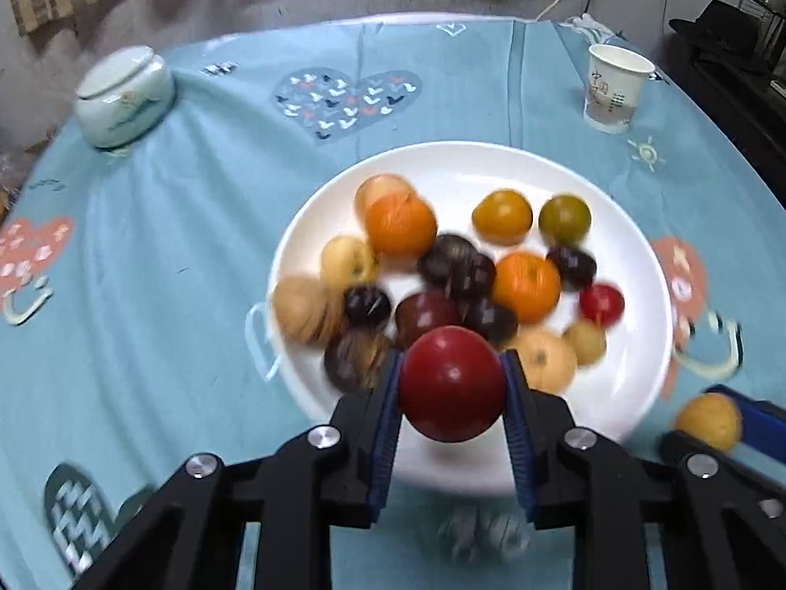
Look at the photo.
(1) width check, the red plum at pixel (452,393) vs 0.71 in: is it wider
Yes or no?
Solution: Yes.
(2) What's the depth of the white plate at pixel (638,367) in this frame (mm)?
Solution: 231 mm.
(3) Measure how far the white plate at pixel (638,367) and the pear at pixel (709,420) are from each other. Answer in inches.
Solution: 5 in.
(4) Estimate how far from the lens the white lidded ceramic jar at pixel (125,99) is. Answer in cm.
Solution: 32 cm.
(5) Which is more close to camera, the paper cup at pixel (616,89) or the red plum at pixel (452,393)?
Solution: The red plum.
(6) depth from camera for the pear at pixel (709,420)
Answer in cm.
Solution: 11 cm.
